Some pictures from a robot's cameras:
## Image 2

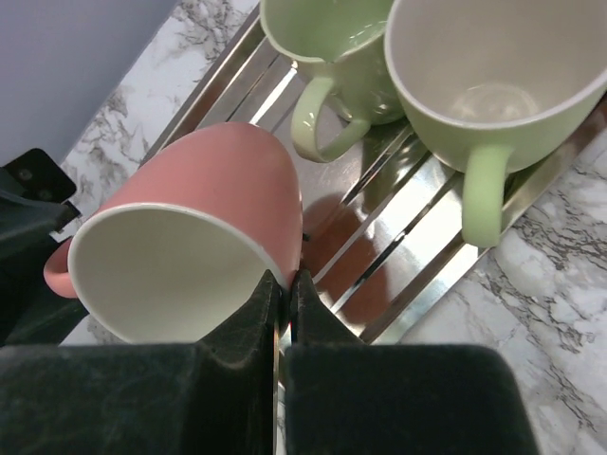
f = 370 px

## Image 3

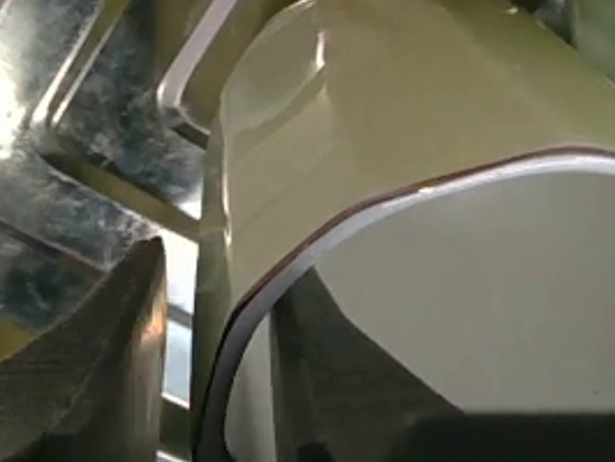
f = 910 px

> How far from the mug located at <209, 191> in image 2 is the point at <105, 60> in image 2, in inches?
14.9 inches
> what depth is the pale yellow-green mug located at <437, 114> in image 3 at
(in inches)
4.5 inches
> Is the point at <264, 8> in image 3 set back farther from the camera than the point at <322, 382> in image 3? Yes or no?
yes
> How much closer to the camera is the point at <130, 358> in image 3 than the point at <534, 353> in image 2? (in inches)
2.9 inches
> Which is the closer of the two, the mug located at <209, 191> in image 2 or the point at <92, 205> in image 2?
the mug located at <209, 191> in image 2
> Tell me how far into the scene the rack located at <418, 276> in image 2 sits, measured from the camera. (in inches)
8.7 inches
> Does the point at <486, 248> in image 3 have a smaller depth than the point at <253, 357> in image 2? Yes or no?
no
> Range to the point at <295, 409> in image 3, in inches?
3.7 inches
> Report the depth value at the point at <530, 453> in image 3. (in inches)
1.4 inches
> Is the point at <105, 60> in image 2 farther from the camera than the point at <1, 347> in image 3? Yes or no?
yes
